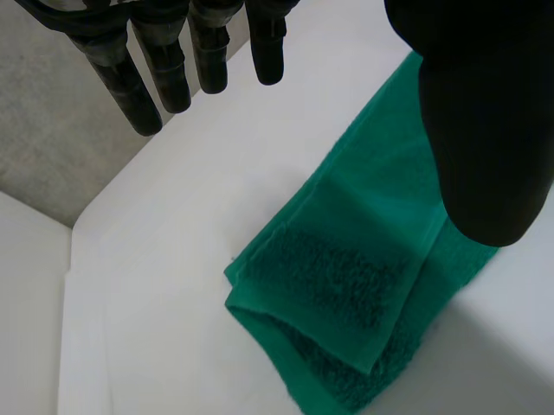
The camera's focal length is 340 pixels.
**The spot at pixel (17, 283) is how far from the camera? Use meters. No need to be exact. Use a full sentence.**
The depth of the spot at pixel (17, 283) is 0.44 m.

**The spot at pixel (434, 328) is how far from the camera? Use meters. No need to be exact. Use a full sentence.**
The depth of the spot at pixel (434, 328) is 0.19 m.

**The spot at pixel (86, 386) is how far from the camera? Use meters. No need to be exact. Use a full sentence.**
The depth of the spot at pixel (86, 386) is 0.34 m.

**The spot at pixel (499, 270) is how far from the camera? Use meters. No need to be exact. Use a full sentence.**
The depth of the spot at pixel (499, 270) is 0.19 m.

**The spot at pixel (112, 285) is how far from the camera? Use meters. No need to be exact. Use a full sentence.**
The depth of the spot at pixel (112, 285) is 0.42 m.

